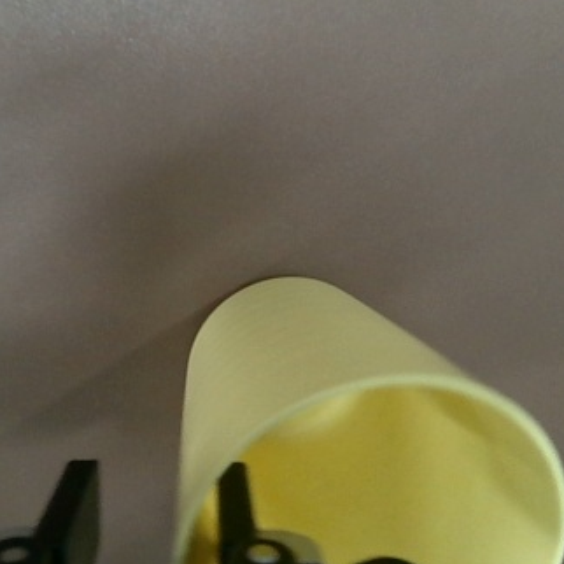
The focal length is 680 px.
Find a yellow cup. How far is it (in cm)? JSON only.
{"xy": [379, 454], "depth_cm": 20.4}
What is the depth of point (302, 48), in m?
0.18
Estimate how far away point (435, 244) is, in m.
0.20
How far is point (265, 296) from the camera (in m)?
0.19
